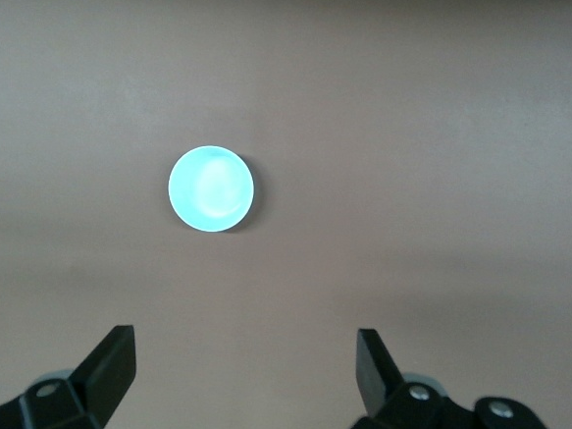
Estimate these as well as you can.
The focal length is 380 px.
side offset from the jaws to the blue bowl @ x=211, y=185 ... left: 8 cm
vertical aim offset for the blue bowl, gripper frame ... up: 3 cm
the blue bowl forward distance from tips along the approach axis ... 41 cm
